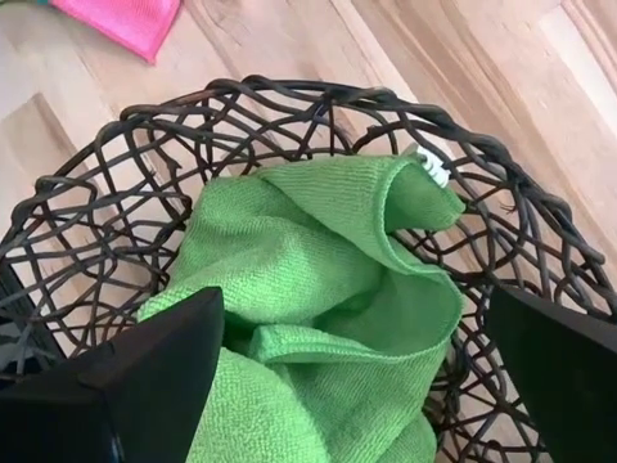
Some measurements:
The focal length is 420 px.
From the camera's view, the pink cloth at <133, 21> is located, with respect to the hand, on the left.
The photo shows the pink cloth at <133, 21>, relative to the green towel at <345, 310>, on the left.
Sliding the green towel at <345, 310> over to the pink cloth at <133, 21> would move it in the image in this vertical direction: up.
